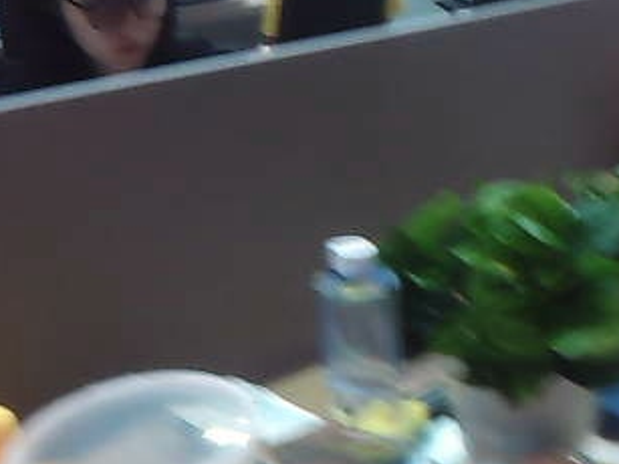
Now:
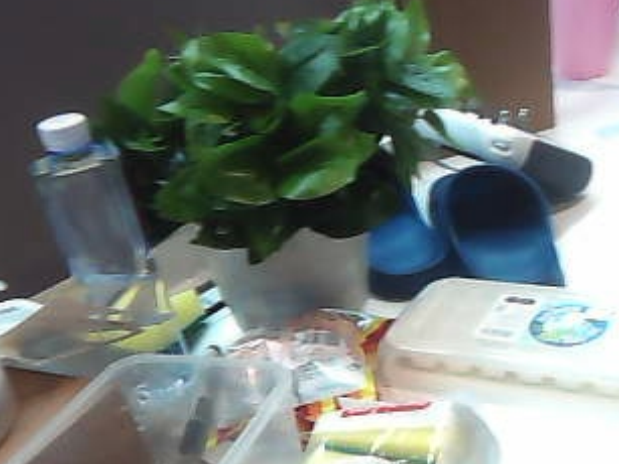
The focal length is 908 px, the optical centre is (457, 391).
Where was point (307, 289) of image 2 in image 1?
[547, 432]
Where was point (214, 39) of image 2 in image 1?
[518, 195]
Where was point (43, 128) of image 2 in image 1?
[332, 248]
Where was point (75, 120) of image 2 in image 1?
[364, 247]
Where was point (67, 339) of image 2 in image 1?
[321, 452]
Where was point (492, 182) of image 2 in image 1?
out of view
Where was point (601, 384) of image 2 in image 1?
out of view
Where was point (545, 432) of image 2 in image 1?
out of view
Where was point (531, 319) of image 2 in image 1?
out of view
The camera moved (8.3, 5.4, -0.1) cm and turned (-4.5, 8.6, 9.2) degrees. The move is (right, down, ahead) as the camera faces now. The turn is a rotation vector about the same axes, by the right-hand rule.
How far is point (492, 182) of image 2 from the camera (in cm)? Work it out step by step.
Same point in image 1: out of view, so can't triangulate
Depth ~ 89.6 cm
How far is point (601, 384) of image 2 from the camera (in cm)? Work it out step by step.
Same point in image 1: out of view, so can't triangulate
Depth ~ 68.5 cm
